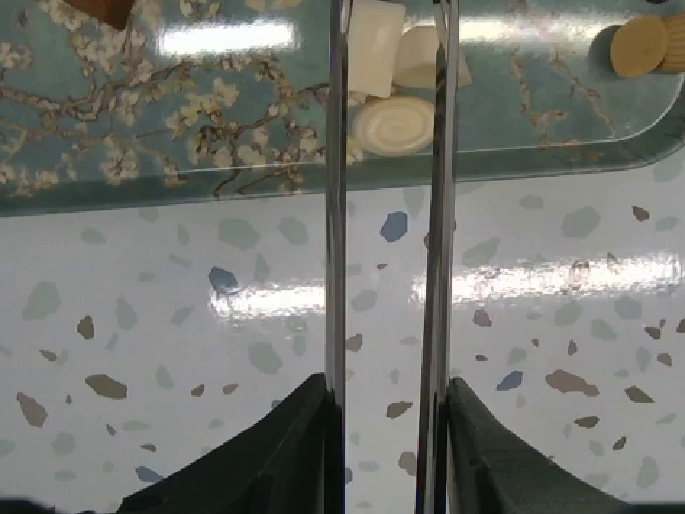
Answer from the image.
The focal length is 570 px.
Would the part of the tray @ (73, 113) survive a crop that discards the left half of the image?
no
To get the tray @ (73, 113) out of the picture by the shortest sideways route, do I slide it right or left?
left
